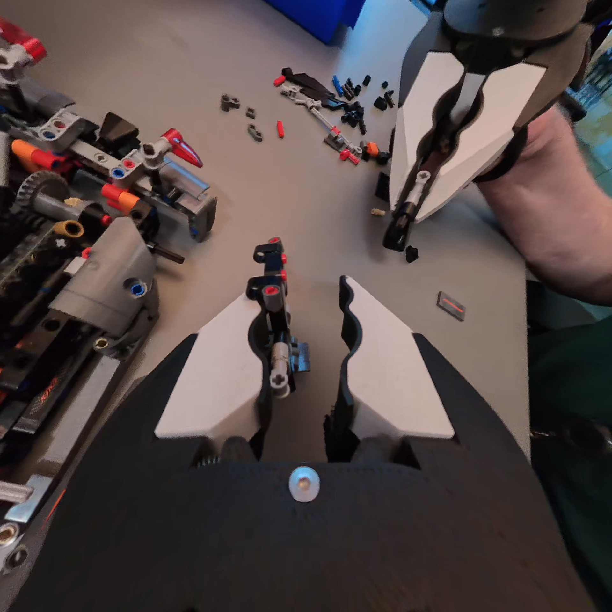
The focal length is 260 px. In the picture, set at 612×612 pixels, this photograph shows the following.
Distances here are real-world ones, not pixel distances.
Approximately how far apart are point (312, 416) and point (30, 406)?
0.443 ft

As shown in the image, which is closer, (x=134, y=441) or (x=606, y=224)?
(x=134, y=441)

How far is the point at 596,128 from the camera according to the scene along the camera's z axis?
290.6 cm

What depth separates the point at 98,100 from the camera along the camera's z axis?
17.4 cm

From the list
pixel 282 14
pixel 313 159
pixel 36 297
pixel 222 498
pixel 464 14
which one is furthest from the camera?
pixel 282 14

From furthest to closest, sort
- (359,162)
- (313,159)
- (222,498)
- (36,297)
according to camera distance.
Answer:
(359,162), (313,159), (36,297), (222,498)

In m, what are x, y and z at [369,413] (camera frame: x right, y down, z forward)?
(0.016, 0.028, 0.066)

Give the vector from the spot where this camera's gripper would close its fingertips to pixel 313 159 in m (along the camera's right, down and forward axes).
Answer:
(0.006, -0.120, 0.085)

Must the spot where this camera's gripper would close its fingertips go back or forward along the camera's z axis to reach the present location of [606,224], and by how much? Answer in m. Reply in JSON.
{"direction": "forward", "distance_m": 0.126}

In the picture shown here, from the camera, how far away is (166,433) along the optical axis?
6.2 cm

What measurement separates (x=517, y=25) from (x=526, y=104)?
0.168 ft

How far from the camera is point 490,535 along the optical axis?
1.69 inches

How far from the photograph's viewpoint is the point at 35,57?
11.3cm

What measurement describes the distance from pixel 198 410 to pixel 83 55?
0.867 ft

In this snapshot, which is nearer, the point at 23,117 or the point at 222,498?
the point at 222,498

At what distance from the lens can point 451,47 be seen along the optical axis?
16.1 cm

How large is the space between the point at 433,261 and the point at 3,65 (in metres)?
0.298

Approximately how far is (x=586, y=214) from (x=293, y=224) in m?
0.319

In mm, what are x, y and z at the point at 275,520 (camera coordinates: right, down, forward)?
(-5, 37, 45)

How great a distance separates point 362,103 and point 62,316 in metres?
0.346

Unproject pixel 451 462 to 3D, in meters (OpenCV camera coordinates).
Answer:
(0.032, 0.034, 0.056)

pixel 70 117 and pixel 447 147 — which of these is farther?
pixel 447 147

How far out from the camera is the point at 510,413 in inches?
9.17

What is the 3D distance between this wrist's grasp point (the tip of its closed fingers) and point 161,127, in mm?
159

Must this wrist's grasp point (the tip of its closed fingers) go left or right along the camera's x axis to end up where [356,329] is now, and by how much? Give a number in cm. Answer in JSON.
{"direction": "right", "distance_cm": 1.9}

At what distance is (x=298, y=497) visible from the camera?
0.051 m

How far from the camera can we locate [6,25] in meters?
0.108
